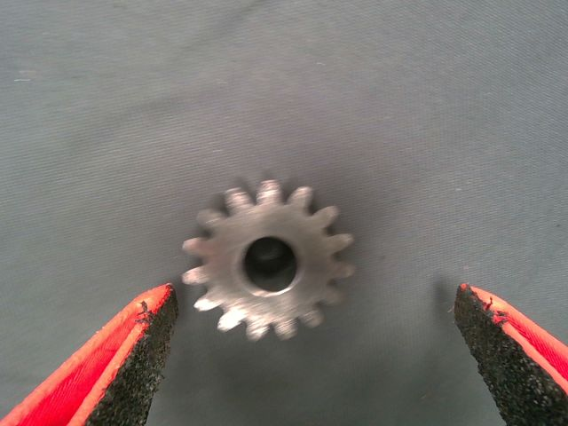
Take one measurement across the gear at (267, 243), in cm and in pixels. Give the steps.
True span ≈ 3.8 cm
Edges: (265, 181), (270, 325)
Apparent span = √((270 - 265)² + (325 - 181)²) = 144 px
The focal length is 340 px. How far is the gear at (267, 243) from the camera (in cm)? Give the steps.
Depth = focal length · true span / apparent span = 340 · 3.8 / 144 = 9.0 cm
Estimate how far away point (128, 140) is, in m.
0.099
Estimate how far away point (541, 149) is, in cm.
11.0
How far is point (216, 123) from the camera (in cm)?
10.0
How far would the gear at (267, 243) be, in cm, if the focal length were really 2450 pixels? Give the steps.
Depth = focal length · true span / apparent span = 2450 · 3.8 / 144 = 64.7 cm
